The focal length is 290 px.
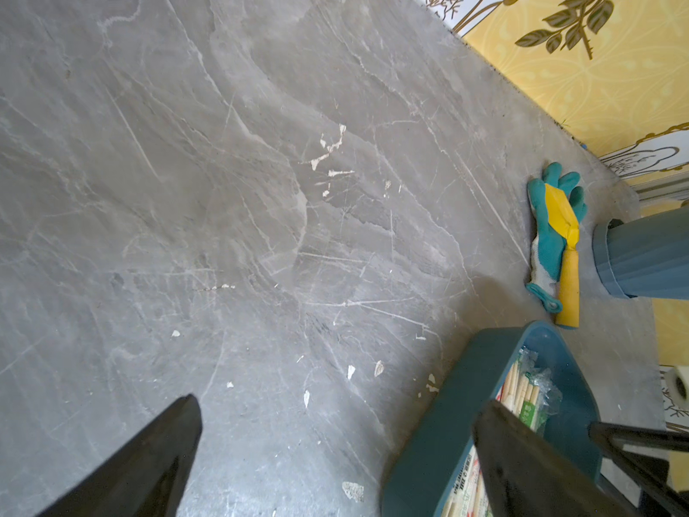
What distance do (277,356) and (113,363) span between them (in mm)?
102

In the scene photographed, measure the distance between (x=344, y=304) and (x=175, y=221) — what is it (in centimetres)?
14.5

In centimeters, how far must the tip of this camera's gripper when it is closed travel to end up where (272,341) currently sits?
13.2

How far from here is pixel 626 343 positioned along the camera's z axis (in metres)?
0.526

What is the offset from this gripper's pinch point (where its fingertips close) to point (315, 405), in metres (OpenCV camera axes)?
(-0.019, 0.059, 0.132)

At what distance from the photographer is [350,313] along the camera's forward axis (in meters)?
0.255

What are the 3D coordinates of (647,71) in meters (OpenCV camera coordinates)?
(0.457, -0.266, 0.454)

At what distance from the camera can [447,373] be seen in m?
0.302

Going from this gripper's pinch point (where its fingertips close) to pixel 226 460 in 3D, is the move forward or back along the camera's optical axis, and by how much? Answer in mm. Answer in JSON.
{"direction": "forward", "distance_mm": 96}

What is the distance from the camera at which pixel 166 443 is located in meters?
0.078

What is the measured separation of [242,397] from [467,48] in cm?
49.8

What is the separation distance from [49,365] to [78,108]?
5.74 inches

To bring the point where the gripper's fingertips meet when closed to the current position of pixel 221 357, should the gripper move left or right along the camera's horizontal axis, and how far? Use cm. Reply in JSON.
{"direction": "left", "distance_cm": 8.1}

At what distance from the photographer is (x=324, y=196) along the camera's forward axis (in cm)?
25.7

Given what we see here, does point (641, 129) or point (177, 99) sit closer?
point (177, 99)

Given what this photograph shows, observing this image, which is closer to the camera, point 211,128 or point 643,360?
point 211,128

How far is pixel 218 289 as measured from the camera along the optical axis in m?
0.203

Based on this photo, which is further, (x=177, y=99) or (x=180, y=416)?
(x=177, y=99)

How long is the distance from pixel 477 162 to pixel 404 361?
0.867 ft

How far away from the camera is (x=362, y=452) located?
243mm

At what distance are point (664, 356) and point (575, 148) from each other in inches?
16.93

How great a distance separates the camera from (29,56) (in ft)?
0.534

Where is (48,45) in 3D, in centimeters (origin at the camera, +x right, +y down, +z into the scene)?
(-18.5, -12.5, 16.8)

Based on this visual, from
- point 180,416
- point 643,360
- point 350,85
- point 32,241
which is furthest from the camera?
point 643,360

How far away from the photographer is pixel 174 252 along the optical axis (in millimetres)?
191

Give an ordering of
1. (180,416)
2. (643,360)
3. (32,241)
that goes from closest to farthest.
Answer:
(180,416), (32,241), (643,360)

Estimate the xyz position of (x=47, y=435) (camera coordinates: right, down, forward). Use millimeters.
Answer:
(-161, 89, 149)
